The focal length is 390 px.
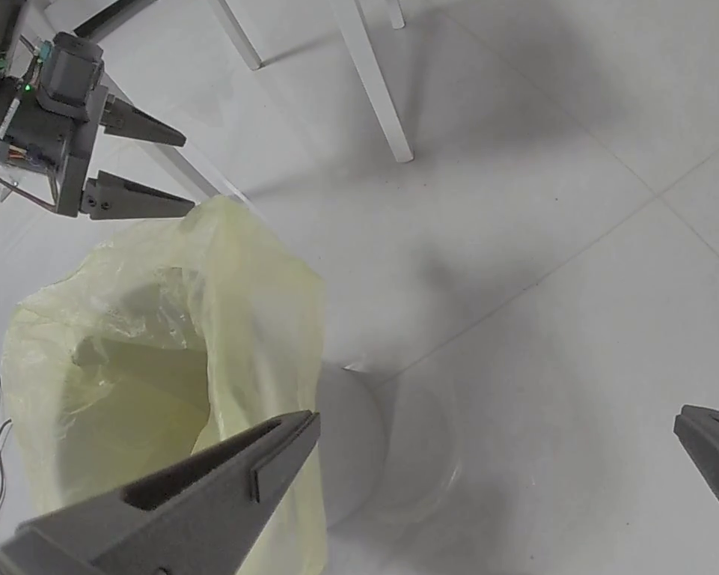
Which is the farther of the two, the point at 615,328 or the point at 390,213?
the point at 390,213

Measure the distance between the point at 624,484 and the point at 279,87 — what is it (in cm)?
84.5

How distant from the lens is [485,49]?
1.881ft

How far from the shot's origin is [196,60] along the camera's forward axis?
3.100ft

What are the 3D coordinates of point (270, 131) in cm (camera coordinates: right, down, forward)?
(-17.2, -27.2, 69.1)

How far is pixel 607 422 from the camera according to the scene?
12.89 inches

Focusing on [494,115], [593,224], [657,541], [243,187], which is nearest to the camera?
[657,541]

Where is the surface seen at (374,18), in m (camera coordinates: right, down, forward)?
(-0.001, -0.573, 0.737)

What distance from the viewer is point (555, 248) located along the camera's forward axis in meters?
0.41

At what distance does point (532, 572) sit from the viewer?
1.032ft

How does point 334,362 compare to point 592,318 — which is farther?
point 334,362

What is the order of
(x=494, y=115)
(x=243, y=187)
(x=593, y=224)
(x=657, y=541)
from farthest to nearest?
(x=243, y=187)
(x=494, y=115)
(x=593, y=224)
(x=657, y=541)

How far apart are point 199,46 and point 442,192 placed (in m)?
0.92

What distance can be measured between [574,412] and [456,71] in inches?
21.52

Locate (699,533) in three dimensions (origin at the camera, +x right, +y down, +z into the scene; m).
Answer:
(0.295, 0.258, 0.252)

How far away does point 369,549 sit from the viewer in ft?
1.27

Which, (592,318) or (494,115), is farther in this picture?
(494,115)

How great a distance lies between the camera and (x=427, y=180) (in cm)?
51.4

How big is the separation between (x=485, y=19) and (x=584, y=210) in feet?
1.55

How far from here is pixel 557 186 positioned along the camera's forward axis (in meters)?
0.43

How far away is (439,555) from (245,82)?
0.89 m

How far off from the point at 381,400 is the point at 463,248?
19.8 centimetres

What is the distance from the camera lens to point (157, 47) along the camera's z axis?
1111 millimetres
